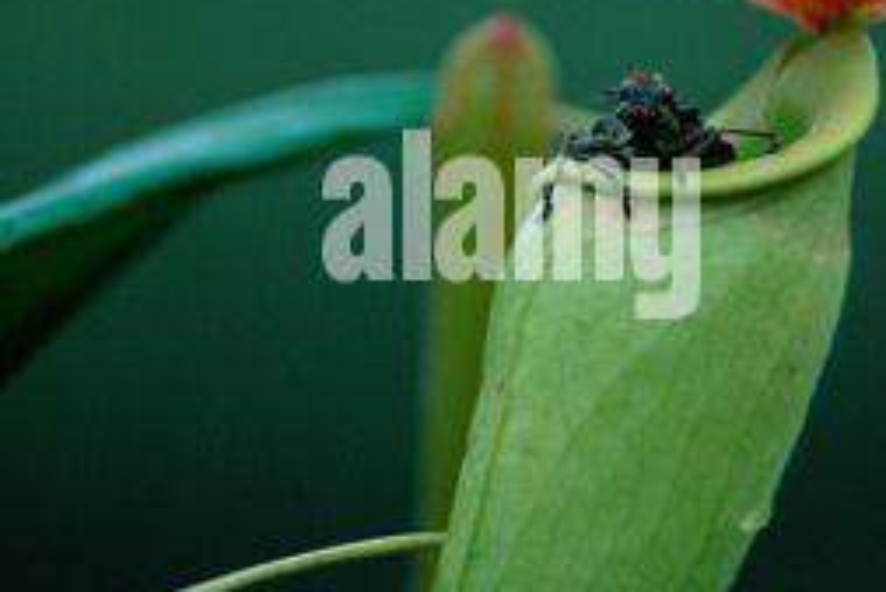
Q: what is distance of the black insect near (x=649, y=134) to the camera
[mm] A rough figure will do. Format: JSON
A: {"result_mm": 237}
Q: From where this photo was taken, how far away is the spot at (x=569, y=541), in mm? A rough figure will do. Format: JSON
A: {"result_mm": 226}
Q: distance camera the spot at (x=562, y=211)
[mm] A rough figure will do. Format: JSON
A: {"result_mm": 232}
